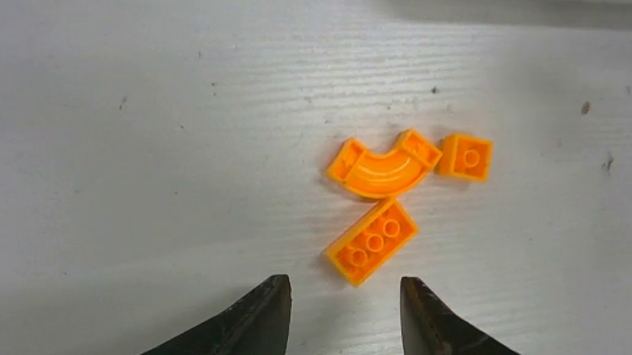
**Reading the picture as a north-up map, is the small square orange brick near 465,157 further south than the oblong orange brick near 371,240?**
no

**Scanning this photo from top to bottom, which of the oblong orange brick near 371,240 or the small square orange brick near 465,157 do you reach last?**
the oblong orange brick

